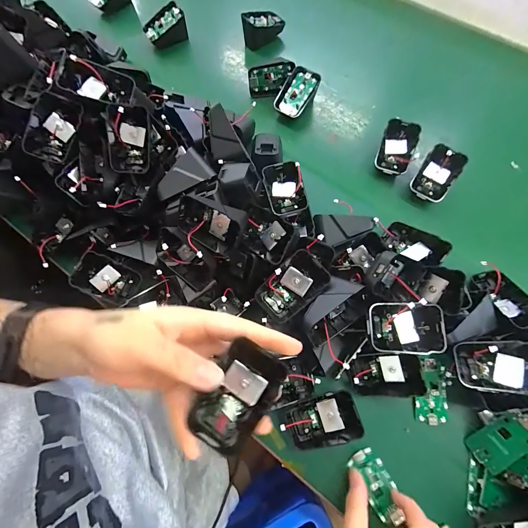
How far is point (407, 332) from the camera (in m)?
0.261
